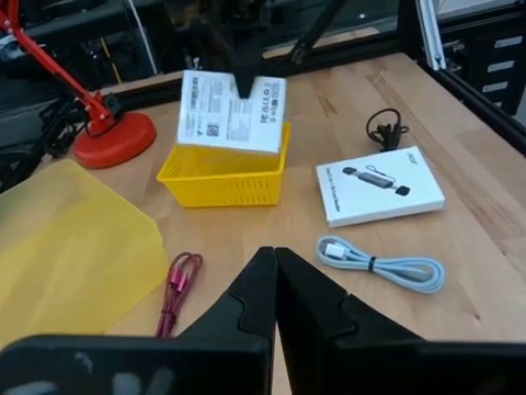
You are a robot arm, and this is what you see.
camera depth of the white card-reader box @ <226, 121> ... 16.0 in
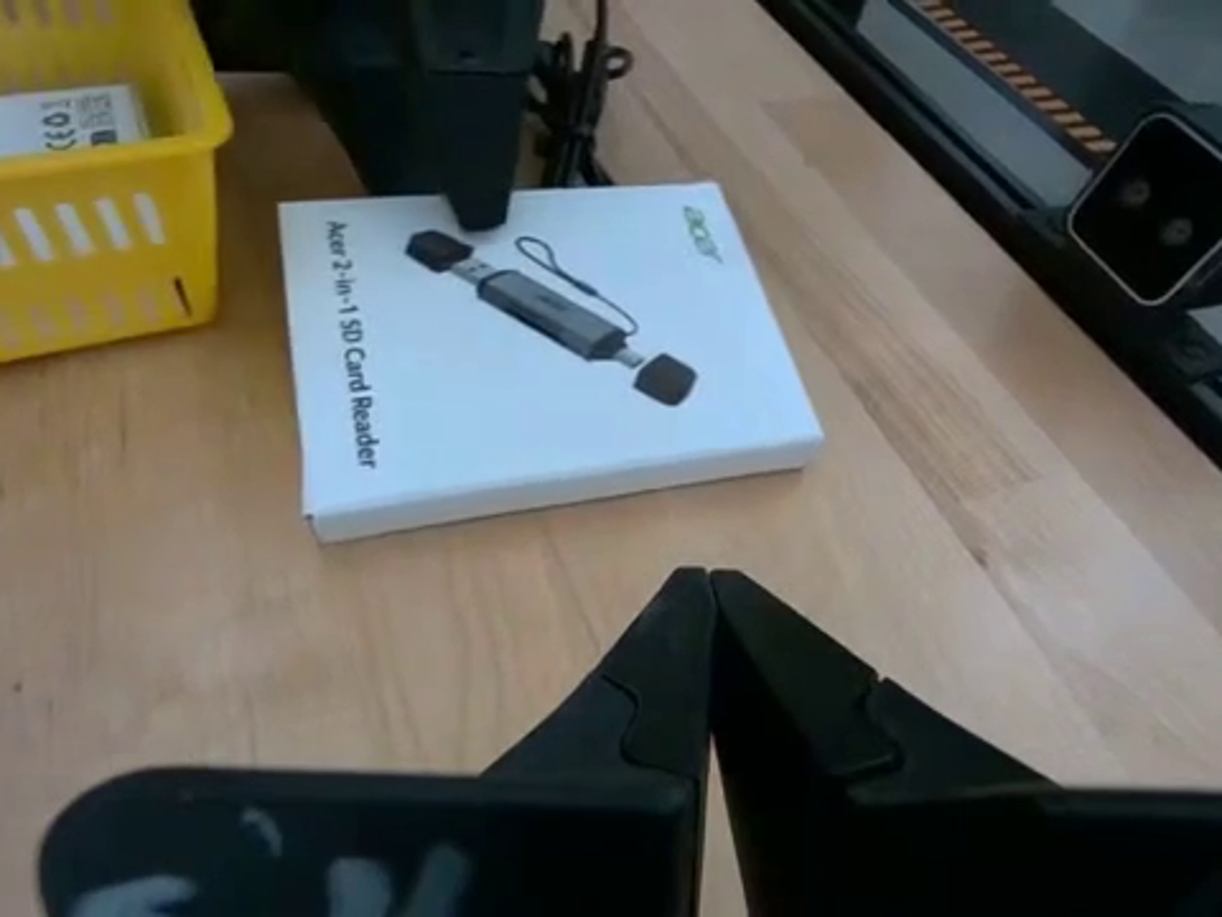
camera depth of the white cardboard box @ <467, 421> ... 7.1 in
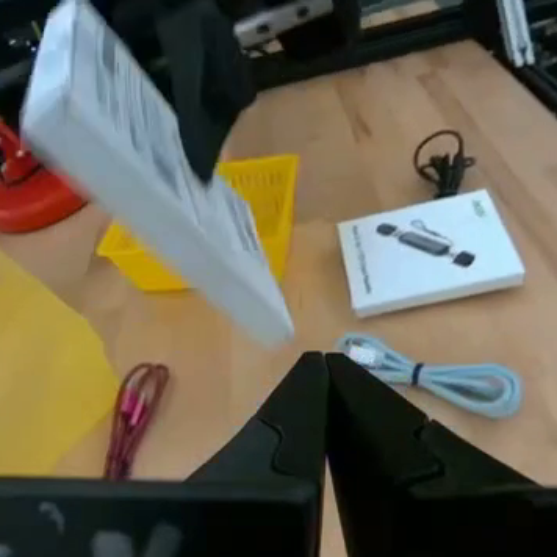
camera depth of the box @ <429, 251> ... 14.5 in
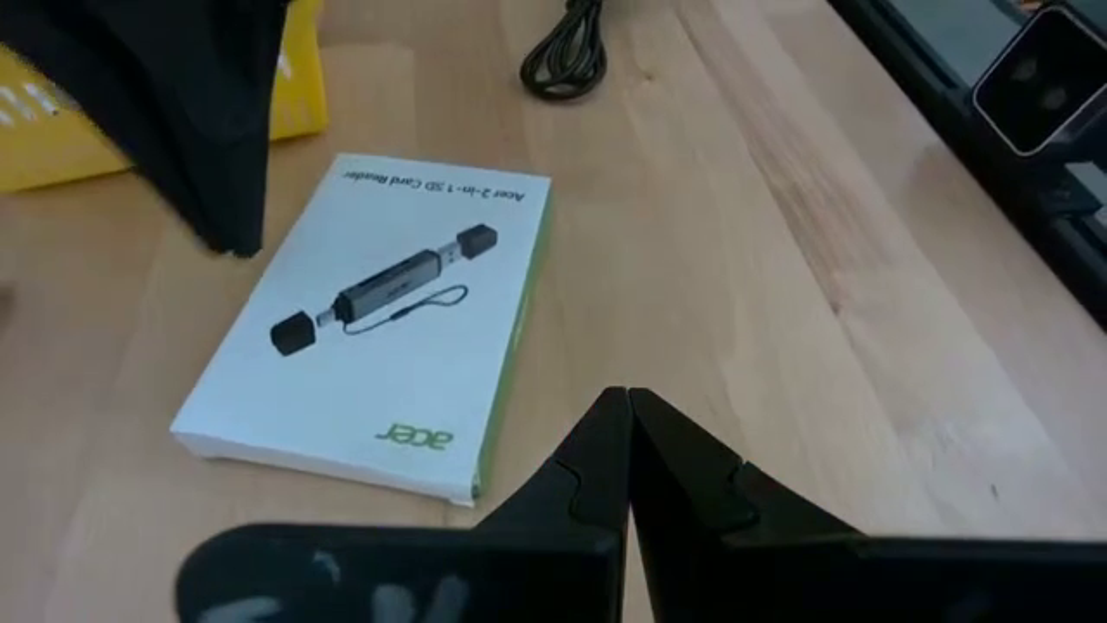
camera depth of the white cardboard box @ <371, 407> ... 6.2 in
